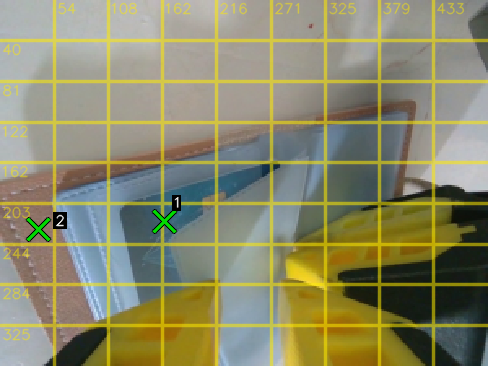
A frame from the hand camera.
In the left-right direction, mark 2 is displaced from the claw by 6 cm left.
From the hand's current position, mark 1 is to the left.
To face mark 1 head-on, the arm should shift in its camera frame up.
